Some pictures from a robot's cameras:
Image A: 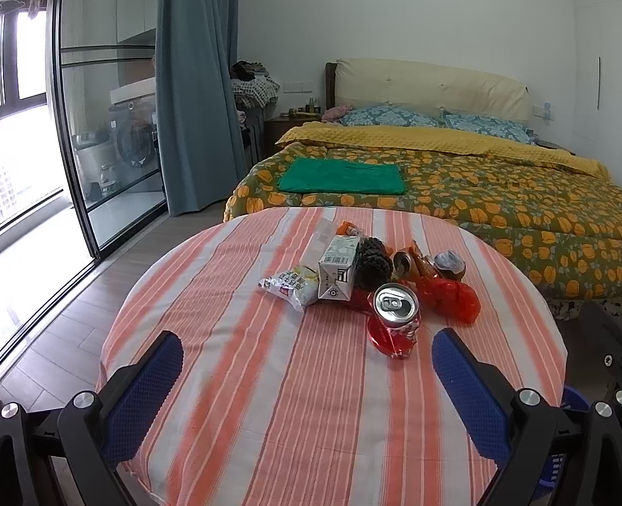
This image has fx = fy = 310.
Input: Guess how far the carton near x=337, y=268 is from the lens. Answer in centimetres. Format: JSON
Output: {"value_cm": 35.5}
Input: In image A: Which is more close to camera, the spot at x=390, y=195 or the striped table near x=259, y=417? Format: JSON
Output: {"value": "striped table near x=259, y=417"}
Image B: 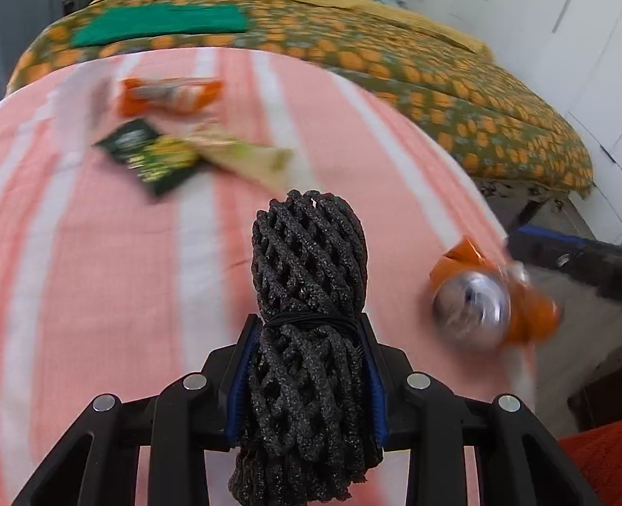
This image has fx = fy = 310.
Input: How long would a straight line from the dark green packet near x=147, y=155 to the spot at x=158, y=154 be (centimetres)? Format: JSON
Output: {"value_cm": 0.8}
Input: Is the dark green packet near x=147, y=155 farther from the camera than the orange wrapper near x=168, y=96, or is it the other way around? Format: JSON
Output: {"value": "orange wrapper"}
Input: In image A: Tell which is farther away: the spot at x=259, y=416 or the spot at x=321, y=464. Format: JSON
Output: {"value": "spot at x=259, y=416"}
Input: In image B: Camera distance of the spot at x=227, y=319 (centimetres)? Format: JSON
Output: {"value_cm": 15.3}
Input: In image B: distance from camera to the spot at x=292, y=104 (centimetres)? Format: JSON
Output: {"value_cm": 31.2}
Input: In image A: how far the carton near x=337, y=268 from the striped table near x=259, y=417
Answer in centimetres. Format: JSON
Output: {"value_cm": 18.5}
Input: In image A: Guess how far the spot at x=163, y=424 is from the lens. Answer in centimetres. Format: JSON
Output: {"value_cm": 25.0}
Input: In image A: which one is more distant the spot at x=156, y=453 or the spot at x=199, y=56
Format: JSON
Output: {"value": "spot at x=199, y=56"}
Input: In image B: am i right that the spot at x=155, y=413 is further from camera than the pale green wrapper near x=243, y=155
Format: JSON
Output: {"value": false}
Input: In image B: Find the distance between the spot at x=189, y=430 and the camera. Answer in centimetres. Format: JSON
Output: {"value_cm": 5.7}
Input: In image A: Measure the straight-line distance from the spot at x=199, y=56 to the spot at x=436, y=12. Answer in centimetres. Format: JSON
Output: {"value_cm": 191.8}
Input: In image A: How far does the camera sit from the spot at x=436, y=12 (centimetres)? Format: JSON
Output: {"value_cm": 182.2}
